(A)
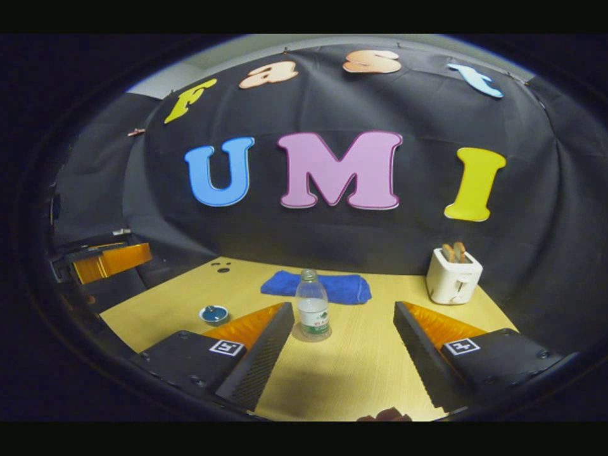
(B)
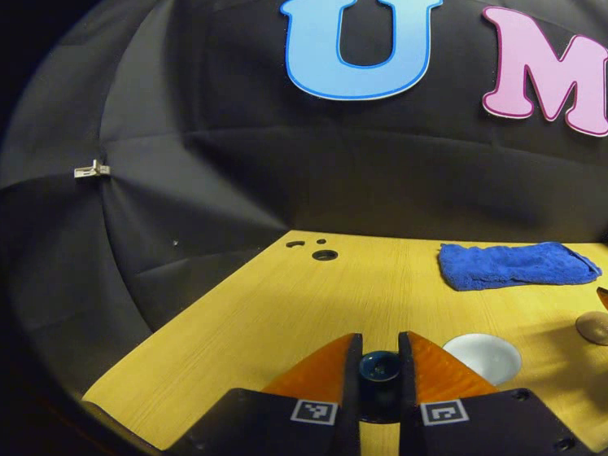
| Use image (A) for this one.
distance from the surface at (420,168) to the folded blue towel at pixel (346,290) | 49.8 cm. |
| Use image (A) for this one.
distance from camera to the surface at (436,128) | 44.0 cm. |
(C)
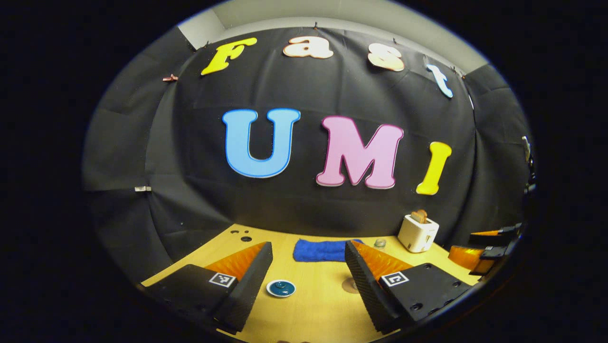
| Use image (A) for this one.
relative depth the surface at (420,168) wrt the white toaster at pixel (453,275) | 10.6 cm. |
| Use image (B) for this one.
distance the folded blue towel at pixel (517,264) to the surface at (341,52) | 56.9 cm. |
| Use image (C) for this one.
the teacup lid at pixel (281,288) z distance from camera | 29.5 cm. |
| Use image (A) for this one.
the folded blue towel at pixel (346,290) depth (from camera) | 60.4 cm. |
